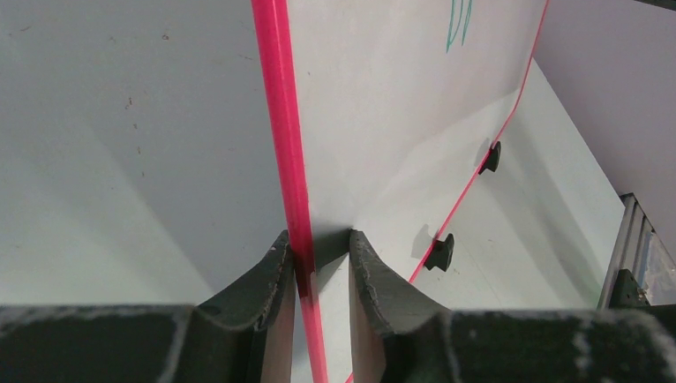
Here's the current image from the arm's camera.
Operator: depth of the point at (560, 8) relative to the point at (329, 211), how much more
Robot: 49.1 centimetres.
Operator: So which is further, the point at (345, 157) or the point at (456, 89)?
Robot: The point at (456, 89).
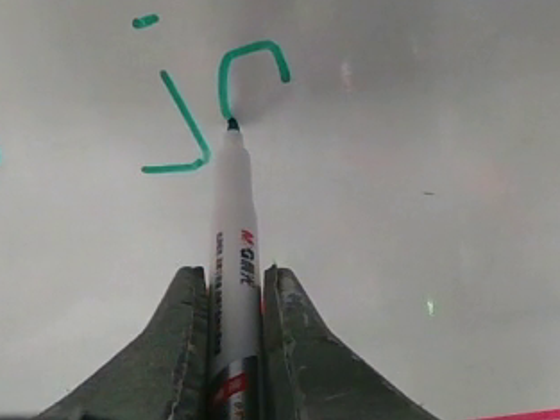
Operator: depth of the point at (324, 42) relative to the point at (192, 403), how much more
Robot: 9.4 centimetres.
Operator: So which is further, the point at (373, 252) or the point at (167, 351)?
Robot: The point at (373, 252).
